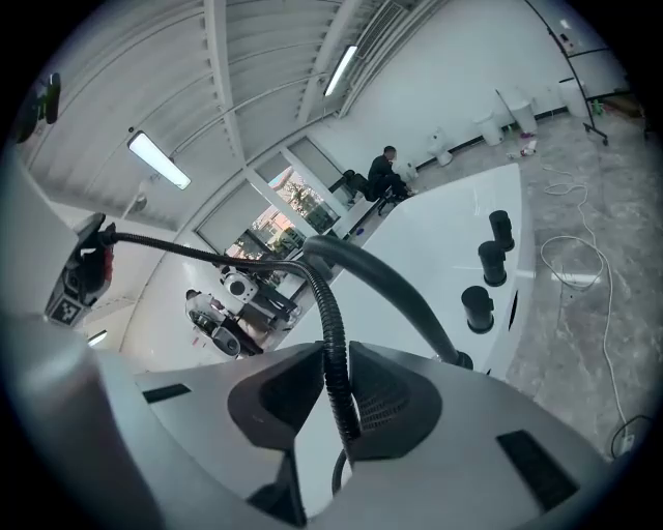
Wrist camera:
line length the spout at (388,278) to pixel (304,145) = 443 centimetres.
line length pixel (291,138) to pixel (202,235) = 297 centimetres.
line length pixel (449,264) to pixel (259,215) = 339 centimetres.
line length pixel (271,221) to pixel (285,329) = 225 centimetres.
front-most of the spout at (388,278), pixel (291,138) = The spout at (388,278).
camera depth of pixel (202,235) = 263 centimetres.
